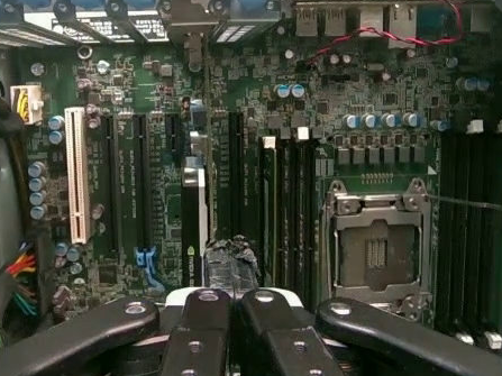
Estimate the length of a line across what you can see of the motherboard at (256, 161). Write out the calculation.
True span ≈ 27.4 cm
Edges: (29, 158), (441, 164)
Span in the image = √((441 - 29)² + (164 - 158)²) = 412 px
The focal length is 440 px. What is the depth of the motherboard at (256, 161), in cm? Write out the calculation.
Depth = focal length · true span / span in the image = 440 · 27.4 / 412 = 29.3 cm
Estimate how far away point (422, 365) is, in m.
0.084
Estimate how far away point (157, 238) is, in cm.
29.4
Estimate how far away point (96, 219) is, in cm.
28.3
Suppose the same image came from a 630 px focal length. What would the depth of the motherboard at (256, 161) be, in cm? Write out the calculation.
Depth = focal length · true span / span in the image = 630 · 27.4 / 412 = 41.9 cm
